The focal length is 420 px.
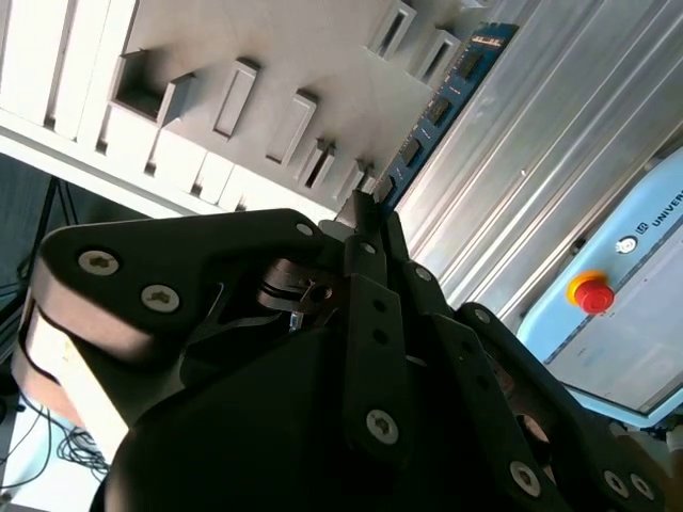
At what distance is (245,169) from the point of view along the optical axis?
1.133 feet

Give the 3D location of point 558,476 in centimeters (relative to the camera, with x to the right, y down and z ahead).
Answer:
(4.8, 4.9, 9.2)

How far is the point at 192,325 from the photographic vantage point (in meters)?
0.074

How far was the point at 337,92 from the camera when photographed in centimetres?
31.2

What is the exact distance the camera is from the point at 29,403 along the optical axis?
1.433 m

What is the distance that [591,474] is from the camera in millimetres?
85

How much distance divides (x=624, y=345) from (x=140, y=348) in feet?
1.542

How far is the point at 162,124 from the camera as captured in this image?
284 mm

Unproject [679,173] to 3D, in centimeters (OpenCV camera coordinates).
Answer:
(26.1, -6.1, 32.1)

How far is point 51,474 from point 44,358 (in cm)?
195.1

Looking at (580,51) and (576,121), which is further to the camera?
(576,121)

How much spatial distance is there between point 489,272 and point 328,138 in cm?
20.0

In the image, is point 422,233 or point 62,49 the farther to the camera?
point 422,233

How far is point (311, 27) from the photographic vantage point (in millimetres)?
290

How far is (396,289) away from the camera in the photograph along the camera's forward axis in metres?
0.126

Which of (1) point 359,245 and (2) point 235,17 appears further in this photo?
(2) point 235,17

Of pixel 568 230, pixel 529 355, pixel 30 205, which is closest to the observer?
pixel 529 355

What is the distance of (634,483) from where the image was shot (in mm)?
87

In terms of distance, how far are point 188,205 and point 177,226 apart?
287 millimetres

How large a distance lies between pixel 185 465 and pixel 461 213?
13.61 inches

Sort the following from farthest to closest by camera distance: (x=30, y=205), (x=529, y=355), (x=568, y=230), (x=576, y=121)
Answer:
1. (x=30, y=205)
2. (x=568, y=230)
3. (x=576, y=121)
4. (x=529, y=355)

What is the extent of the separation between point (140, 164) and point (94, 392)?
31.5 centimetres

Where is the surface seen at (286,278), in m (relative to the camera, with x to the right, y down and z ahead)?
(-0.014, 0.007, 0.113)
